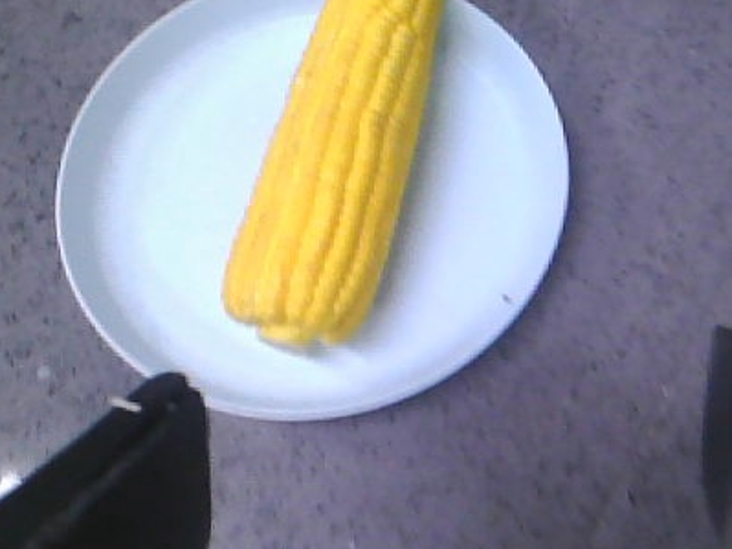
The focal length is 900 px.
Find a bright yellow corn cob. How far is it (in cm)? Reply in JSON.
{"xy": [312, 243], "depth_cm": 29.0}
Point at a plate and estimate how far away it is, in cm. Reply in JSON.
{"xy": [169, 133], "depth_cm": 35.5}
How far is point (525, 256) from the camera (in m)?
0.322
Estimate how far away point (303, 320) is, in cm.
28.8
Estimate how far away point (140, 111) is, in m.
0.355
